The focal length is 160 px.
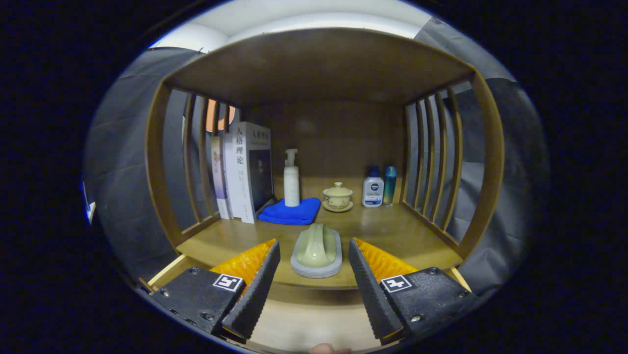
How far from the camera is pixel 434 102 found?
0.793 feet

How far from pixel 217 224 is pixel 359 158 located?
17.51 inches

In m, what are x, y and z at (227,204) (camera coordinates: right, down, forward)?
(-0.228, 0.070, 0.346)

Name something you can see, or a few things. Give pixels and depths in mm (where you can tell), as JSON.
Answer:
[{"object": "pulled-open drawer", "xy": [314, 319]}, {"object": "countertop", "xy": [392, 236], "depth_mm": 278}]

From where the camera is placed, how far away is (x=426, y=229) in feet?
0.91

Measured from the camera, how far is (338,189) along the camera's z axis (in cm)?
42.5

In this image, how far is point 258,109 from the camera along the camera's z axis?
437mm

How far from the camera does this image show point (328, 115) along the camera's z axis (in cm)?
43.8

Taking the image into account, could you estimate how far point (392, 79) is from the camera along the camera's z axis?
23.0cm

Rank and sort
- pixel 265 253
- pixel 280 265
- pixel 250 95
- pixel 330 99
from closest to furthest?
1. pixel 265 253
2. pixel 280 265
3. pixel 250 95
4. pixel 330 99

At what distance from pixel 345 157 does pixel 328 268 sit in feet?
1.18

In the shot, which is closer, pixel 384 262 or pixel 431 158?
pixel 384 262

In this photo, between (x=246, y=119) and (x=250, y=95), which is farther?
(x=246, y=119)

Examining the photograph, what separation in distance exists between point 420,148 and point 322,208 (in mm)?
329

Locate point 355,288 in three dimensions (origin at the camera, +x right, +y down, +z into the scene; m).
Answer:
(0.048, 0.162, 0.155)

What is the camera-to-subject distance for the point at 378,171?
430 millimetres

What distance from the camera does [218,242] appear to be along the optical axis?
0.808 ft

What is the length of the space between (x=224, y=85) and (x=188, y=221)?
407 millimetres
